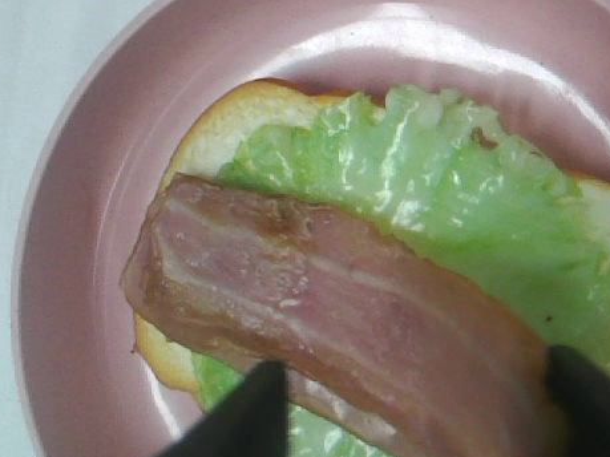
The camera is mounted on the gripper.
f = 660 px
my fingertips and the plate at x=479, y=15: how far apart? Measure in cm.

10.7

